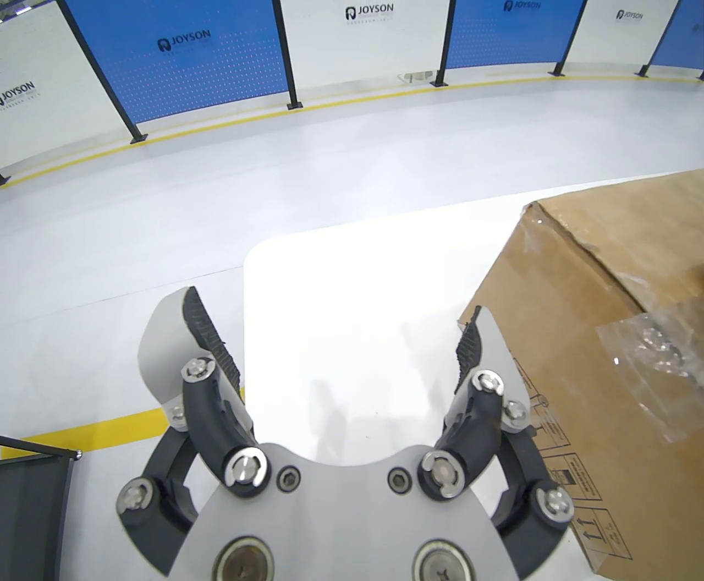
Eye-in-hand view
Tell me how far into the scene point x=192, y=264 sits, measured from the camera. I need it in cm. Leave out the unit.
126.3
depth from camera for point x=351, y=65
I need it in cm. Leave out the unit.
220.4
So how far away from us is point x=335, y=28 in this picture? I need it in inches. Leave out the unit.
77.7
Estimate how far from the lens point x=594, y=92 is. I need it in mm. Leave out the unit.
2374
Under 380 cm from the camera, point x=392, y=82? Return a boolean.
true
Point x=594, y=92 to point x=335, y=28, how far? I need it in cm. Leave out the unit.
265.3
